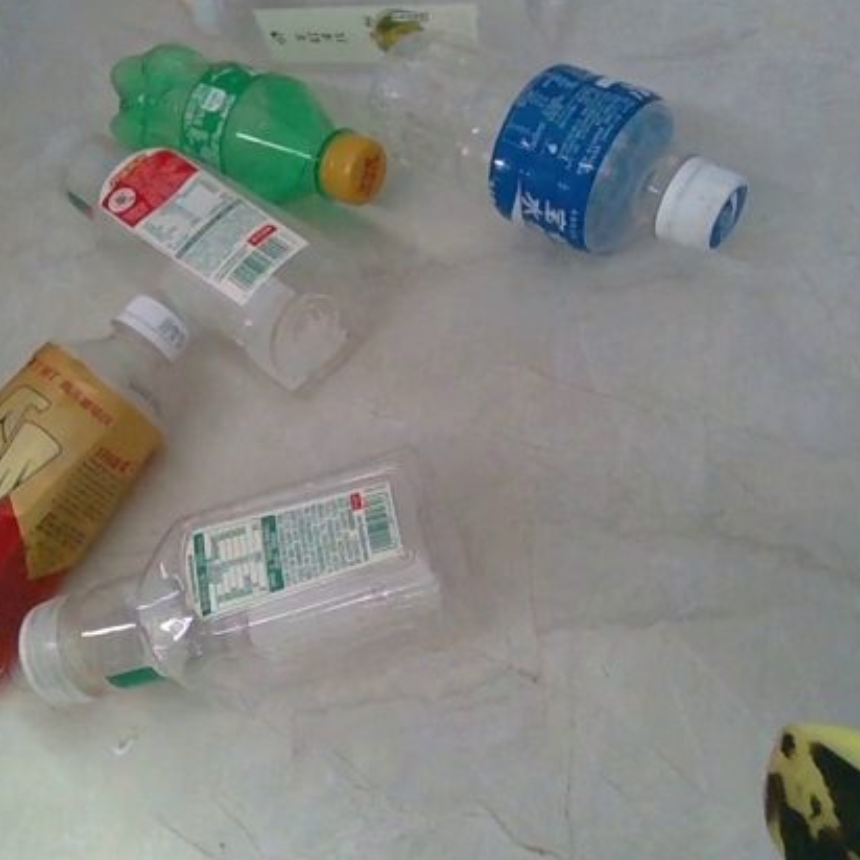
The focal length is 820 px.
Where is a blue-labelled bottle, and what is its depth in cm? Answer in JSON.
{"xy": [572, 155], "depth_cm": 30.2}
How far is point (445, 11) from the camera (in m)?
0.388
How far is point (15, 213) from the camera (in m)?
0.491
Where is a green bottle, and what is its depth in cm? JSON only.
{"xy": [257, 126], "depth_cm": 37.4}
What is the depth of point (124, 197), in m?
0.367
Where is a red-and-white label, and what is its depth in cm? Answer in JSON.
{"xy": [159, 197], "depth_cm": 36.2}
